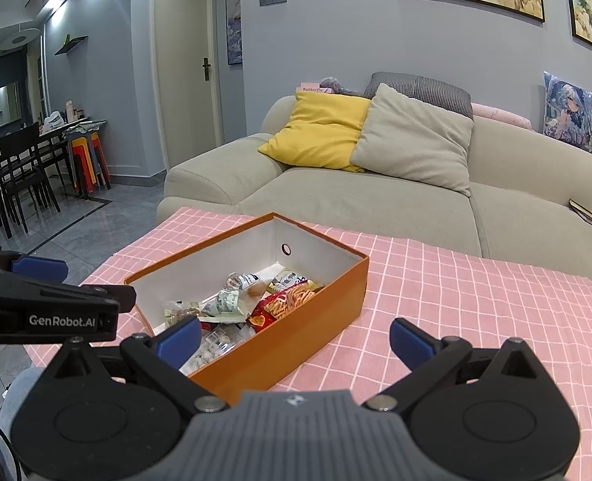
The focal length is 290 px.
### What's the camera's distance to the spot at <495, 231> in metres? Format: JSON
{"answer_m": 0.69}

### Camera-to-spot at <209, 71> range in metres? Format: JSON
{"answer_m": 2.49}

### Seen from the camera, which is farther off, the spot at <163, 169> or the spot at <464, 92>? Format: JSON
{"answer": "spot at <163, 169>"}

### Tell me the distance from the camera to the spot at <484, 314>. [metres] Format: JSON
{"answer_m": 0.43}

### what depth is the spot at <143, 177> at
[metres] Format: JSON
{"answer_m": 2.18}

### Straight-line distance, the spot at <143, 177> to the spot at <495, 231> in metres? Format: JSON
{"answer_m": 2.43}

